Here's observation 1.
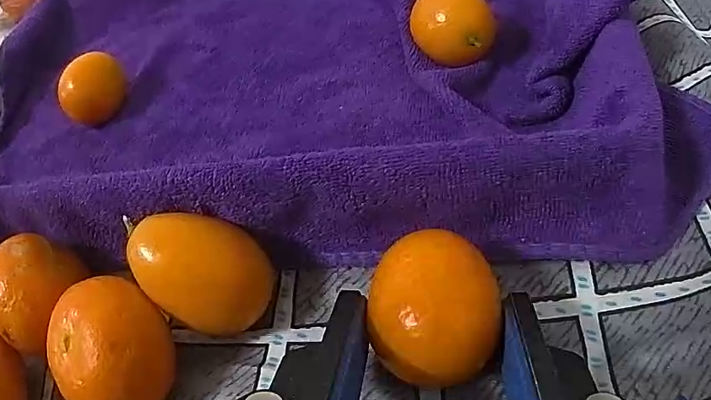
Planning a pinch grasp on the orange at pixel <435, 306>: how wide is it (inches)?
1.1 inches

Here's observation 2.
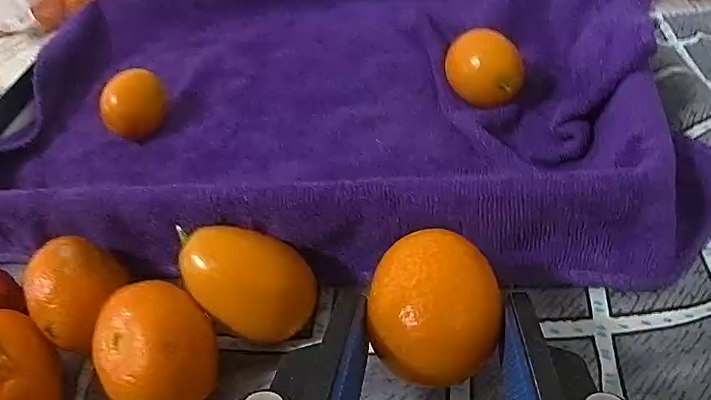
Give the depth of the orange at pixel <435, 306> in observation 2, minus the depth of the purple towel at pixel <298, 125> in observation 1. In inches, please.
-3.2 inches

